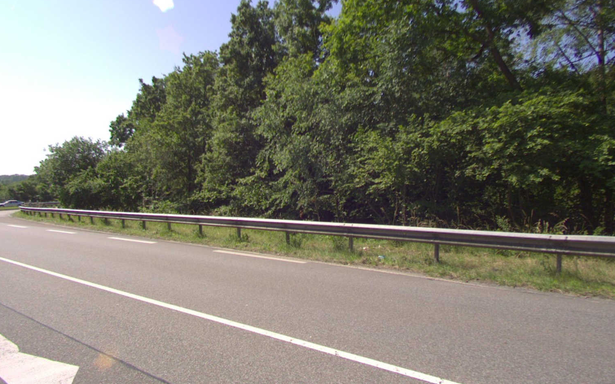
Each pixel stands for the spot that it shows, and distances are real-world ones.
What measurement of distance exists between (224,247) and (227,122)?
14.6 m

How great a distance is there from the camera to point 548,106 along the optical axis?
35.2 feet

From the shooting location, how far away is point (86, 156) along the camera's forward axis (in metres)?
47.6

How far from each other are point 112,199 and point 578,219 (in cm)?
4416

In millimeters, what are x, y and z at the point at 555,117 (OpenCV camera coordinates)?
(6032, -1763, 10179)

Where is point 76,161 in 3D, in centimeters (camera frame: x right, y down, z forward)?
(-2741, -351, 4692)

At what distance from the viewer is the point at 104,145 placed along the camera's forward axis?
51.3m

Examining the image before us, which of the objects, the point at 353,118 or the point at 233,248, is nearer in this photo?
the point at 233,248

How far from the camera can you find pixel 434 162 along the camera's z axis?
45.4 feet

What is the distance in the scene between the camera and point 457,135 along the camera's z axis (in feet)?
42.6

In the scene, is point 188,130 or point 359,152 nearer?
point 359,152

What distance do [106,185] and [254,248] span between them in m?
40.0

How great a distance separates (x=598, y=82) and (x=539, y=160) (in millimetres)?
6640

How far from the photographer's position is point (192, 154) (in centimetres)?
3840

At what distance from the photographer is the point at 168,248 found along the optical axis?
11.2 m

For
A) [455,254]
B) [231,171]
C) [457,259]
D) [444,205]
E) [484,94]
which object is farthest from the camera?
[231,171]

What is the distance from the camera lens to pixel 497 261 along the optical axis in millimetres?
8477

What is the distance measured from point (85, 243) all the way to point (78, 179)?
35.7 metres

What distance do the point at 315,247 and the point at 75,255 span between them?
239 inches

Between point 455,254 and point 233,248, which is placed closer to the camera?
point 455,254

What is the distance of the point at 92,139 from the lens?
4901 cm

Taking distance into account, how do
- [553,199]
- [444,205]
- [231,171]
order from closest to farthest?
[444,205], [553,199], [231,171]

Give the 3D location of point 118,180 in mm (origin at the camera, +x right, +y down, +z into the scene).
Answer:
(-21364, -1259, 44836)
